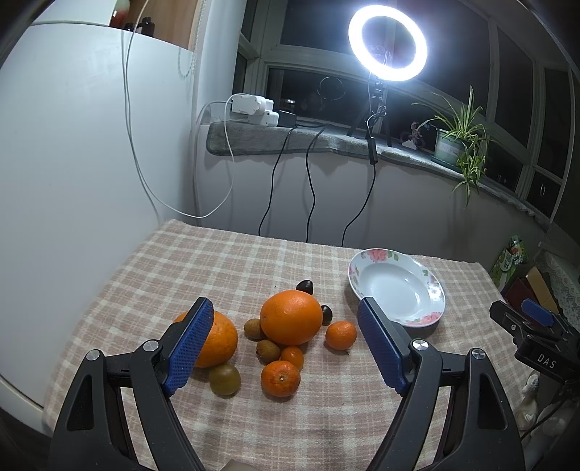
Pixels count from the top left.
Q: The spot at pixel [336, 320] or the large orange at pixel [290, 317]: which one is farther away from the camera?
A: The spot at pixel [336, 320].
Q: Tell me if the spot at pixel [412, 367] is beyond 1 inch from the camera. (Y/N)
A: Y.
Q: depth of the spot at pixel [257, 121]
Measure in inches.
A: 19.6 inches.
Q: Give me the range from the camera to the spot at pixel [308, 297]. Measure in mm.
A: 239 millimeters.
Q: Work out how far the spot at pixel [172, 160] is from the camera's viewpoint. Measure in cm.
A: 43.6 centimeters.
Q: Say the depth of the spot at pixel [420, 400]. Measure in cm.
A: 4.4 centimeters.
